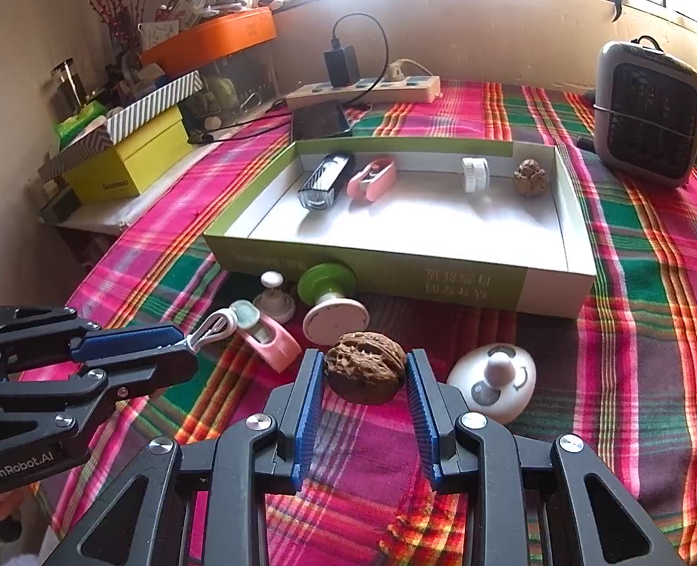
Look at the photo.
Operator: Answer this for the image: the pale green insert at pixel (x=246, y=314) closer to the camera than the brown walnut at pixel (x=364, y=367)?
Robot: no
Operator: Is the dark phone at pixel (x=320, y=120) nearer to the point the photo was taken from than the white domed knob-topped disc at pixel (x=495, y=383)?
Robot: no
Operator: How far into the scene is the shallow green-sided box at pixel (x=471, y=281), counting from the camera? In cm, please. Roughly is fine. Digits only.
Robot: 16
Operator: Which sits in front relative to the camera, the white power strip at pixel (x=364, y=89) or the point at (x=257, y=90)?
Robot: white power strip at pixel (x=364, y=89)
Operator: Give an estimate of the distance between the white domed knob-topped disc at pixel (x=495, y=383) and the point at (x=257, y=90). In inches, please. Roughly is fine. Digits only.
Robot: 27
